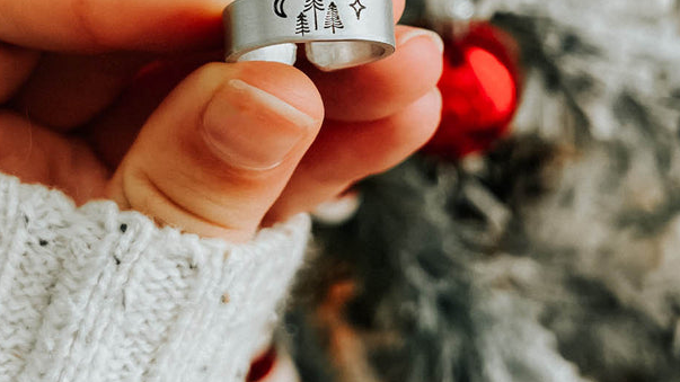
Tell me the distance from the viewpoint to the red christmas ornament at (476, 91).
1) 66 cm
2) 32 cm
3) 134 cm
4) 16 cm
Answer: 2) 32 cm
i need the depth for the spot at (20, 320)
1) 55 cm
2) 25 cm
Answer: 2) 25 cm
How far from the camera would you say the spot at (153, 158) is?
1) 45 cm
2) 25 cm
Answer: 2) 25 cm
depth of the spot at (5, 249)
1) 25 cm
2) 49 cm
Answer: 1) 25 cm
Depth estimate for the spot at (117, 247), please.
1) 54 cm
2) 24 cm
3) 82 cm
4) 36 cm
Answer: 2) 24 cm
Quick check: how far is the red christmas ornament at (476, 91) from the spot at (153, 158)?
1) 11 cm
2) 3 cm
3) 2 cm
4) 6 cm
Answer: 1) 11 cm
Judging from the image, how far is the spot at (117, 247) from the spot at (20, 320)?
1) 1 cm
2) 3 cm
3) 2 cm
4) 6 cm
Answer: 2) 3 cm
